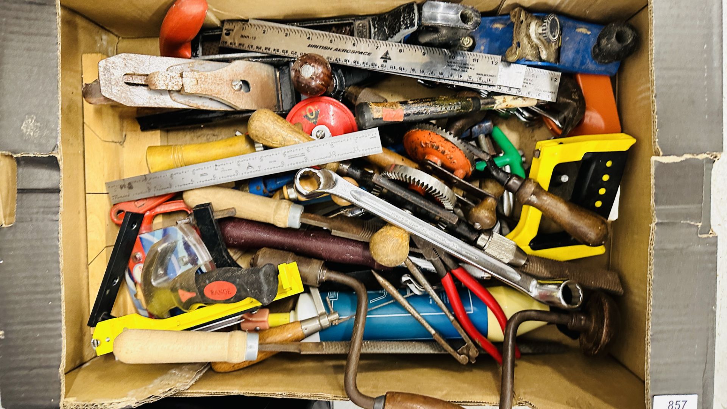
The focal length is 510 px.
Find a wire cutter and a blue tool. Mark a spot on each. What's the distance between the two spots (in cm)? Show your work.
Wire cutter: at (455, 300), depth ≈ 46.2 cm
Blue tool: at (569, 44), depth ≈ 46.4 cm
Difference in the image plane ≈ 25.4 cm
Depth difference = 46.4 - 46.2 = 0.2 cm
Total distance = sqrt(difference in the image plane^2 + depth difference^2) = sqrt(25.4^2 + 0.2^2) = 25.4 cm
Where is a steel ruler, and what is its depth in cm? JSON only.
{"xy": [394, 57], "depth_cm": 47.4}
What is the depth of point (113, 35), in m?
0.515
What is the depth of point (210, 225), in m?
0.464
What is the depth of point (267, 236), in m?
0.479
